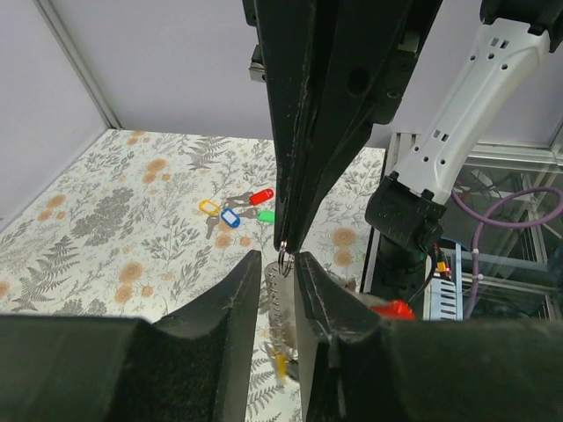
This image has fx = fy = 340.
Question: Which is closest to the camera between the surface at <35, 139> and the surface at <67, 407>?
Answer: Going with the surface at <67, 407>.

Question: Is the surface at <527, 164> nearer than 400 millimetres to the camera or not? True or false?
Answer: false

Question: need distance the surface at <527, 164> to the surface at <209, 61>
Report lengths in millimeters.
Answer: About 658 millimetres, straight-line.

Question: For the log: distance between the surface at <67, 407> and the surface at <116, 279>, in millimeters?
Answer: Around 599 millimetres, point to point.

